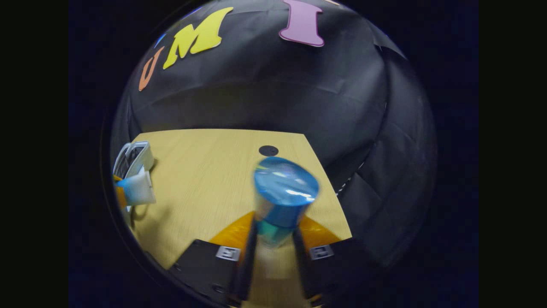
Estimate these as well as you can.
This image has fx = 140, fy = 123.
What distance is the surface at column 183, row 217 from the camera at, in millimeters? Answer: 195 mm.
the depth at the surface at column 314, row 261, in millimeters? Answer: 65 mm.
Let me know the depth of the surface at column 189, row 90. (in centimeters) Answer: 43.3 cm.
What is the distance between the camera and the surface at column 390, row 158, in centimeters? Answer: 49.3 cm.
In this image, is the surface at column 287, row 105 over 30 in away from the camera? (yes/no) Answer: No.
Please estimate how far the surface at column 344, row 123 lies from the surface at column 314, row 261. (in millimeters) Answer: 658 mm.
